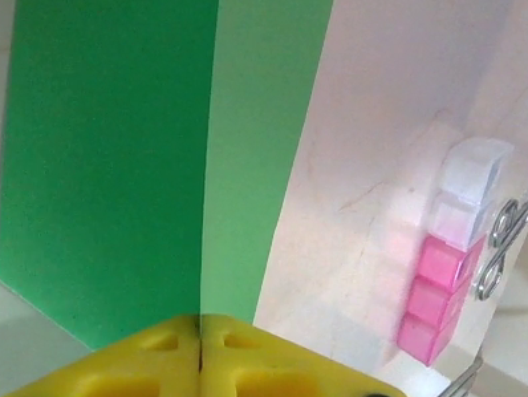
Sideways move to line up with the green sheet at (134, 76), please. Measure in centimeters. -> Left: 1.1 centimeters.
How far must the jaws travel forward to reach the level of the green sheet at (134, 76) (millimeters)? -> 10 millimeters.
